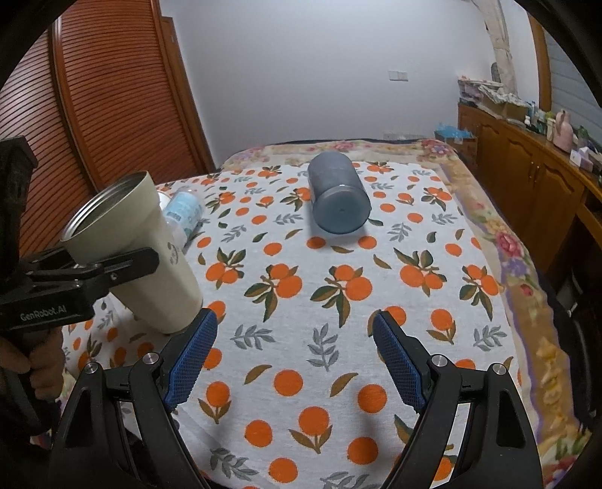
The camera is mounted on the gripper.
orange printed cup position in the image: Not in view
